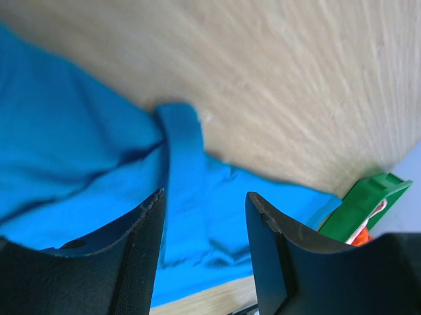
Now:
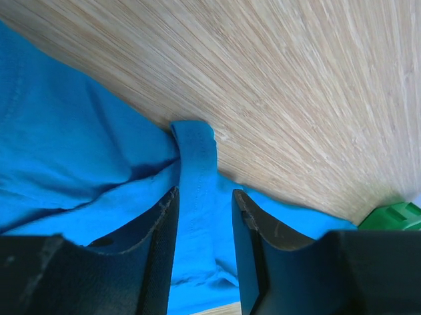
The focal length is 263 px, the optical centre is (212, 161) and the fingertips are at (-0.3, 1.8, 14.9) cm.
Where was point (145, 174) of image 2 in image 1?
[134, 157]
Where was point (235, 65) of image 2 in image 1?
[214, 45]
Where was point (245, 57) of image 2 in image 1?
[222, 36]
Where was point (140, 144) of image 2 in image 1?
[128, 127]
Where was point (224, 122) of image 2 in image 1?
[208, 103]
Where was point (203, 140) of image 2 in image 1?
[189, 120]
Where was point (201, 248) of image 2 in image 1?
[194, 230]
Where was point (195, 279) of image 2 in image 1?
[190, 259]
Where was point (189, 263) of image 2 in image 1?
[182, 245]
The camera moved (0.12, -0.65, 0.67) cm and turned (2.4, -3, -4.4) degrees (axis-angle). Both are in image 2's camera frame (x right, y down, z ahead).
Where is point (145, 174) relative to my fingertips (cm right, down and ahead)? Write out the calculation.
Match in image 1: (134, 157)
Lens distortion: small, but the shift is too small to rely on once the turn is undone
Estimated depth ≈ 15.6 cm
Right of the camera = (x - centre x) * depth / focal length = (145 - 212) * 15.6 / 263 = -4.0 cm
Down from the camera = (y - centre y) * depth / focal length = (174 - 161) * 15.6 / 263 = 0.8 cm
Offset = (right, down, depth) - fingertips = (-4.0, 0.8, 15.6) - (-0.3, 1.8, 14.9) = (-3.7, -1.0, 0.7) cm
Is that point where the fingertips would close? maybe
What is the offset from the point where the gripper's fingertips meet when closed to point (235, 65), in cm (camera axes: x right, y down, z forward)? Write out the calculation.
Match in image 1: (214, 45)
Lens distortion: small
With the camera's turn undone = (214, 45) rotated by (-2.4, 3, 4.4) degrees = (236, 59)
Disparity in y = 59 - 65 = -6 px, too small to triangulate
Estimated depth ≈ 15.1 cm
Right of the camera = (x - centre x) * depth / focal length = (235 - 212) * 15.1 / 263 = 1.3 cm
Down from the camera = (y - centre y) * depth / focal length = (65 - 161) * 15.1 / 263 = -5.5 cm
Offset = (right, down, depth) - fingertips = (1.3, -5.5, 15.1) - (-0.3, 1.8, 14.9) = (1.6, -7.3, 0.2) cm
Is that point where the fingertips would close? no
